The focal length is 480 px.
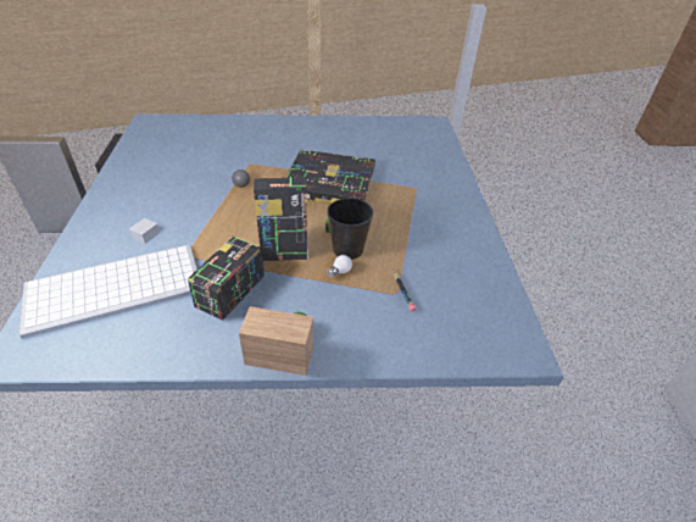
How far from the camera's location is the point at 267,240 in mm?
905

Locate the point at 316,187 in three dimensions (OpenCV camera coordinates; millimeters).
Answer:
(-73, -170, 1093)

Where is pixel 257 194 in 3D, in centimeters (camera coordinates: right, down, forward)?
(-15.9, -11.7, 83.0)

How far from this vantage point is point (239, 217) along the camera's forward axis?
1.039 m

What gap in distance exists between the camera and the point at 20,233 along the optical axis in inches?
87.26

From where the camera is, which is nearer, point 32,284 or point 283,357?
point 283,357

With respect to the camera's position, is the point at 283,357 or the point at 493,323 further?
the point at 493,323

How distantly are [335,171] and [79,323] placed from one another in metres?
0.639

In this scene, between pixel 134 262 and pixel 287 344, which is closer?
pixel 287 344

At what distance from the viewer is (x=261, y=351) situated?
73.0 centimetres

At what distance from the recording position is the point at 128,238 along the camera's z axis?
97.6 cm

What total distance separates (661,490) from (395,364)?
1241mm

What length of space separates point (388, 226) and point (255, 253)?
32.4 centimetres

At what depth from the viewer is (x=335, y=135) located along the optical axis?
1329mm

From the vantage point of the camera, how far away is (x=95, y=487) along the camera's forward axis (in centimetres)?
140.0

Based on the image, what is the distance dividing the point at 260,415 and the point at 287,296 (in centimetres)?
87.1

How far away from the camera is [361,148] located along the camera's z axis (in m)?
1.285
